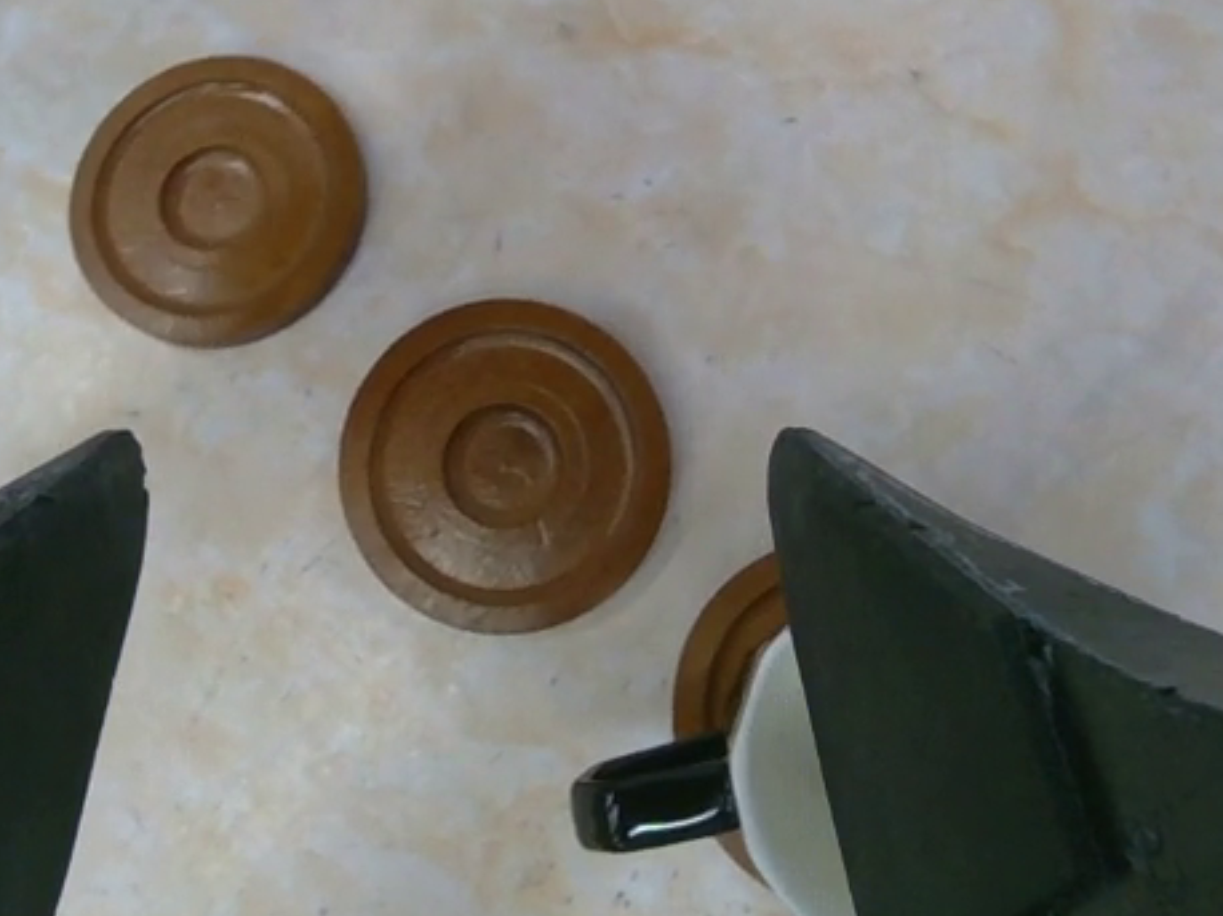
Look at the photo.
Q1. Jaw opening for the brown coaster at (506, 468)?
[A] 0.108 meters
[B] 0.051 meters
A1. [A]

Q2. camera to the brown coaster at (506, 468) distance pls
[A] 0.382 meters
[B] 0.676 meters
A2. [A]

